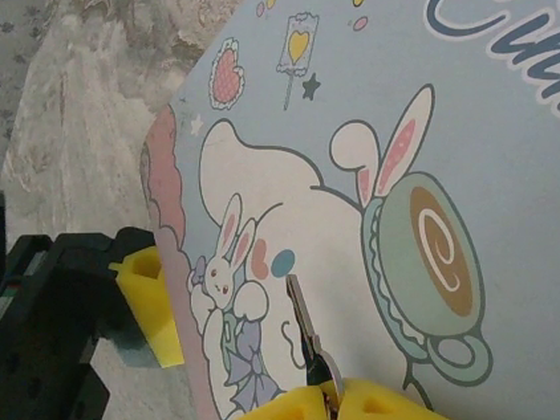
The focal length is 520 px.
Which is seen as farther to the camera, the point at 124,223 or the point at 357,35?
the point at 124,223

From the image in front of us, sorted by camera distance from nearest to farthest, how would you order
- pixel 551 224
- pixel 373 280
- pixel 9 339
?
pixel 551 224, pixel 373 280, pixel 9 339

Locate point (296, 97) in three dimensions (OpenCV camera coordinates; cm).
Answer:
(0.4, -2.6, 12.0)

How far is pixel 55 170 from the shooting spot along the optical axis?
17.53 inches

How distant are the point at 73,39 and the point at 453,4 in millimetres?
429

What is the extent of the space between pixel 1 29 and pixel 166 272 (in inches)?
20.94

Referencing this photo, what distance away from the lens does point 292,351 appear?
111mm

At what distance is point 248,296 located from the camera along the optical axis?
12.5 centimetres

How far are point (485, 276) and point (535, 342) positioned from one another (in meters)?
0.01

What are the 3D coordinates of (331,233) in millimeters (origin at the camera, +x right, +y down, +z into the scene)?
(11, 5, 107)

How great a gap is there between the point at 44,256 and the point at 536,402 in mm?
173

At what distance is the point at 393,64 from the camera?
10.0cm

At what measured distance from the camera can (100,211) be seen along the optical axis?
1.217ft

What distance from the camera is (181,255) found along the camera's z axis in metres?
0.15

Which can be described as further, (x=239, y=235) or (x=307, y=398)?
(x=239, y=235)

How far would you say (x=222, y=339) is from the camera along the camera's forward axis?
5.14 inches

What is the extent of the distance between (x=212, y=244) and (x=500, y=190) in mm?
79

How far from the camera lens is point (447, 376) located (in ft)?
0.28

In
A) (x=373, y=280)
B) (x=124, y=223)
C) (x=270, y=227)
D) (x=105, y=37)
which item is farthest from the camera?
(x=105, y=37)

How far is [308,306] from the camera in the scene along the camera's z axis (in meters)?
0.11

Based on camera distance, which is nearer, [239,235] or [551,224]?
[551,224]

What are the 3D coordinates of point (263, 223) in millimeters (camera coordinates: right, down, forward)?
(-4, 3, 124)
